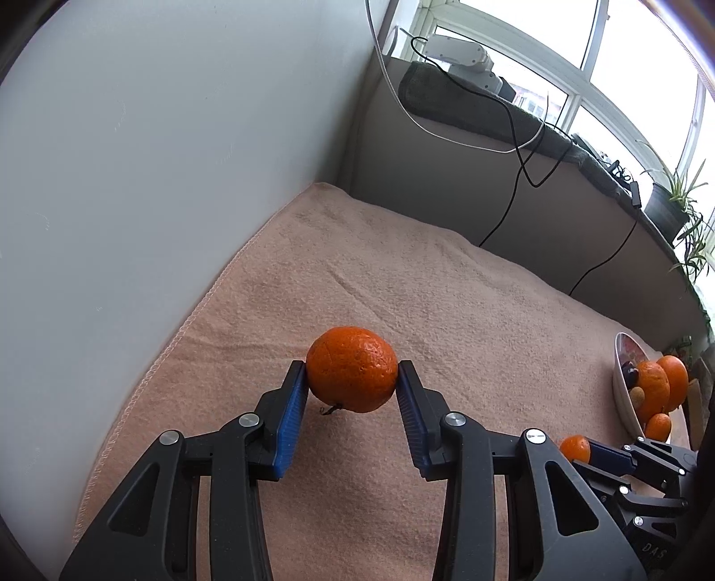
The grey ledge seen at (469, 107) is the target. Which way does the large orange mandarin seen at (352, 369) have to move in the image to reach it, right or left?
right

The large orange mandarin seen at (352, 369) is the target. Does the pink towel seen at (402, 277) need to go farther from the camera or closer to it to reach it? Answer with one word.
closer

To move the pink towel seen at (402, 277) onto the spot where the grey ledge seen at (469, 107) is, which way and how far in camera left/right, up/down and forward/back?
right by 5.1 in; up by 10.1 in; forward by 3.2 in

